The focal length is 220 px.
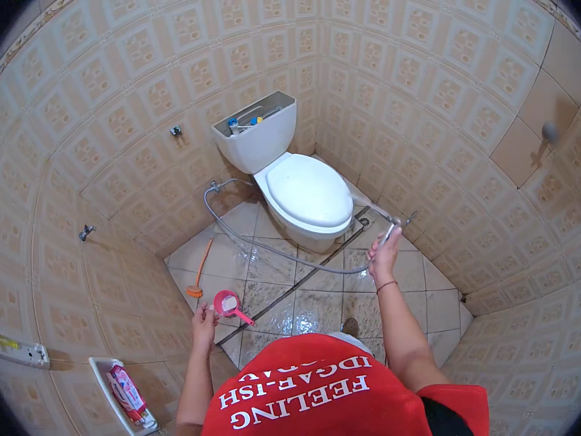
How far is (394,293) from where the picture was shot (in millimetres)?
439

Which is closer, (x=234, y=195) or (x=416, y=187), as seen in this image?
(x=416, y=187)

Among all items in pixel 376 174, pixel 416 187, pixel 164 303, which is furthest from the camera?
pixel 376 174

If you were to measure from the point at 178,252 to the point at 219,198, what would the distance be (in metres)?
0.477

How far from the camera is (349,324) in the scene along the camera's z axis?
3.971 ft

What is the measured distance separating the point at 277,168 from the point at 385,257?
2.742 ft

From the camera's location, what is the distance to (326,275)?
1369 mm

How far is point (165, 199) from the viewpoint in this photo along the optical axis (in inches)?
43.50

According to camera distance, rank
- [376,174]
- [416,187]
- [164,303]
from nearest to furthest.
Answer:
[164,303]
[416,187]
[376,174]

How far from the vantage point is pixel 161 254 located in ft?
4.351

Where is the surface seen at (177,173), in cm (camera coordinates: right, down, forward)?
(-59.4, -23.3, 105.0)

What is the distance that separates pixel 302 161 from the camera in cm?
117.5

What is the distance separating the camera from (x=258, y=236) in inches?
57.77

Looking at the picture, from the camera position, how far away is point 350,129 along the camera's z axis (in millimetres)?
1302

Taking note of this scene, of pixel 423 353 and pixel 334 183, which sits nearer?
pixel 423 353

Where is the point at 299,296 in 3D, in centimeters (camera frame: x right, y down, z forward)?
(5.5, 48.6, 132.3)

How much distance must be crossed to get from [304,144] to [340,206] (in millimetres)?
717

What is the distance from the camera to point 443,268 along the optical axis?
1.256 m

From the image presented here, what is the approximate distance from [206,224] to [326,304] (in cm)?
95.1

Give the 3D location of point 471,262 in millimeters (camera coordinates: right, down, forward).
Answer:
(1103, 269, 1007)

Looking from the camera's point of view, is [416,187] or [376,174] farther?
[376,174]

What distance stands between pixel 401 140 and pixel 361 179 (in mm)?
516

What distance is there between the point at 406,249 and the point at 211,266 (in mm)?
1365
